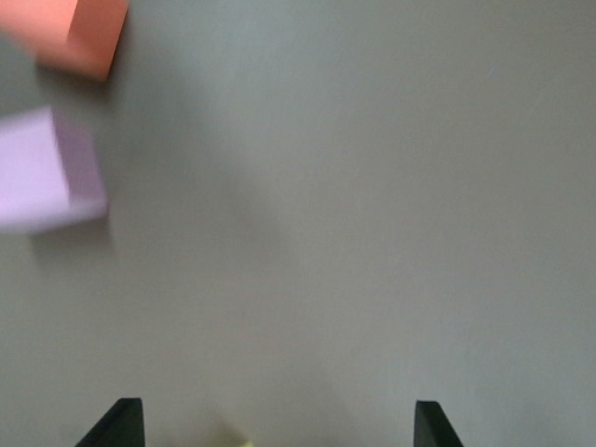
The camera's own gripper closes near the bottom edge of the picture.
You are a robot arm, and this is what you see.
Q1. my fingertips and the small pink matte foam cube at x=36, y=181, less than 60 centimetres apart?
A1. Yes.

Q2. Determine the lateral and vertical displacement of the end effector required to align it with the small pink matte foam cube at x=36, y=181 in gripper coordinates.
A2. Left 16.7 centimetres / up 9.6 centimetres.

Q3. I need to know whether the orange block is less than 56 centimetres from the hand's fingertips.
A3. Yes.

